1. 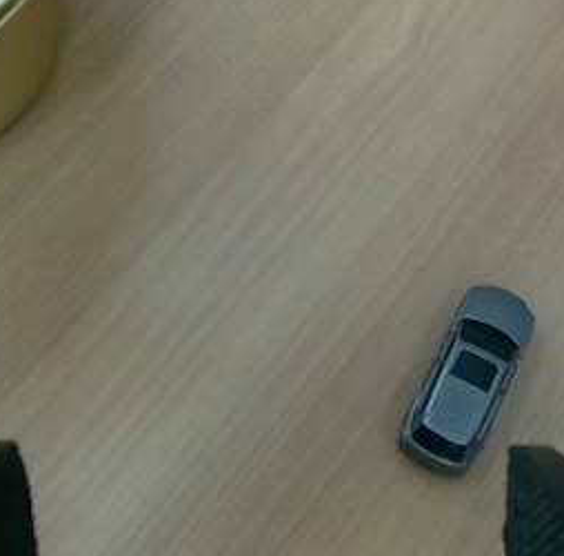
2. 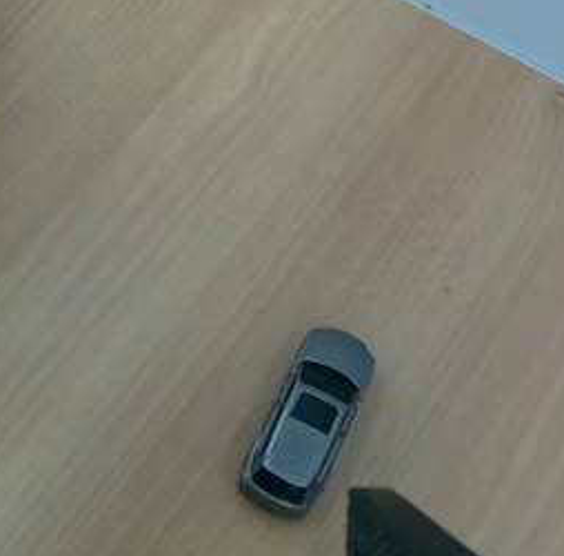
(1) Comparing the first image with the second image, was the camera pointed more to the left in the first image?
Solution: yes
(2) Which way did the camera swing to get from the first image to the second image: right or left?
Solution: right
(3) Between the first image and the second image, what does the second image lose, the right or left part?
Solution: left
